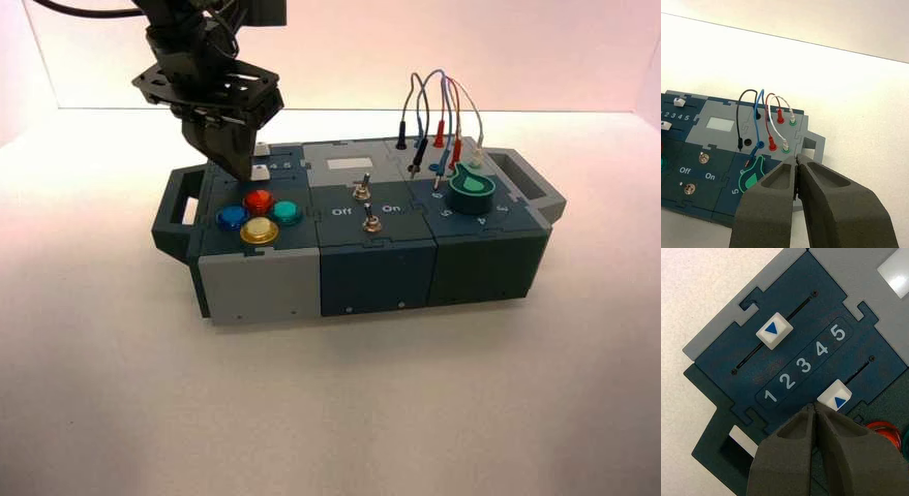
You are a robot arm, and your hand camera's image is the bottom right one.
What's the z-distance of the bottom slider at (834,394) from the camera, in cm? ~14.0 centimeters
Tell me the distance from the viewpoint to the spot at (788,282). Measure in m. ~0.139 meters
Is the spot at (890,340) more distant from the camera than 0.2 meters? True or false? false
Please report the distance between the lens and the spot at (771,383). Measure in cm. ~14.7 centimeters
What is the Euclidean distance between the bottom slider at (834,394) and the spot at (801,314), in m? ~0.055 meters
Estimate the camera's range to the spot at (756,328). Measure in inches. ~5.6 inches
